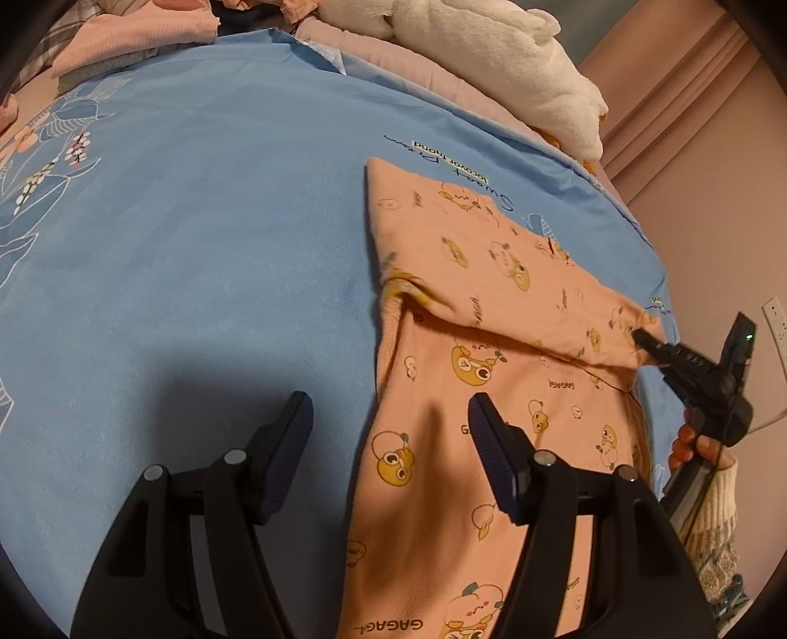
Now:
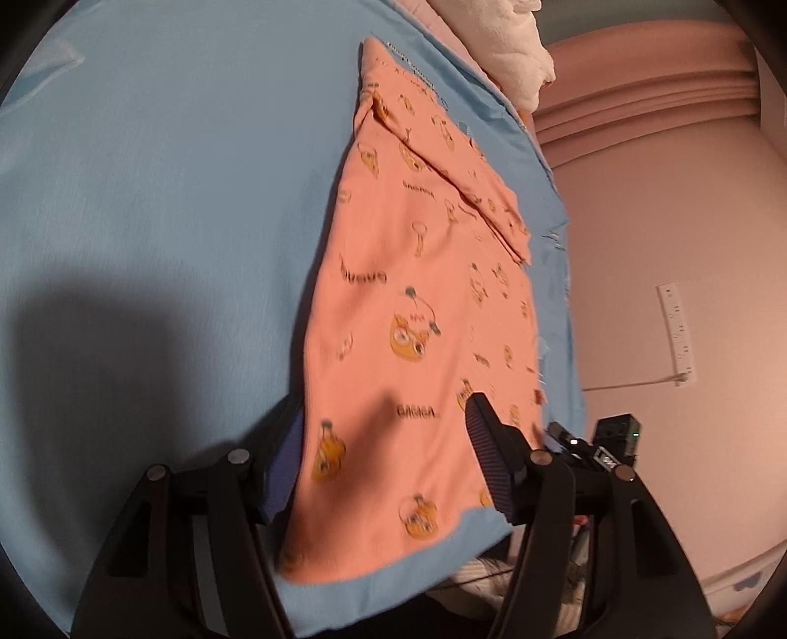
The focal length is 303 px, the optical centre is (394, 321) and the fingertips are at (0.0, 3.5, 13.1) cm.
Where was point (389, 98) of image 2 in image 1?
[425, 260]
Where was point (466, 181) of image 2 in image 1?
[558, 334]
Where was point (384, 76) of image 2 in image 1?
[407, 232]
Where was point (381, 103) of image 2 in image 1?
[415, 288]
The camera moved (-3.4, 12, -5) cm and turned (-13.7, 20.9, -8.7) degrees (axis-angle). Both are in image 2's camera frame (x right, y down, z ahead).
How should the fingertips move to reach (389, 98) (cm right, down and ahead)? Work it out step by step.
In image 1: (425, 260)
Lens distortion: too large to triangulate
Depth ≈ 21.0 cm
Right of the camera ≈ -0.4 cm
Down from the camera ≈ -19.4 cm
Offset = (right, down, depth) − fingertips = (-0.4, -19.4, 21.0) − (0.0, 3.5, 13.1) = (-0.4, -22.9, 7.9) cm
If I closed now, would that point be between the fingertips? no
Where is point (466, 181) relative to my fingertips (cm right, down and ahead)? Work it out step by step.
In image 1: (558, 334)
Lens distortion: too large to triangulate
Depth ≈ 30.0 cm
Right of the camera ≈ 7.9 cm
Down from the camera ≈ -15.4 cm
Offset = (right, down, depth) − fingertips = (7.9, -15.4, 30.0) − (0.0, 3.5, 13.1) = (7.9, -18.9, 16.9) cm
If I closed now, would that point be between the fingertips? no
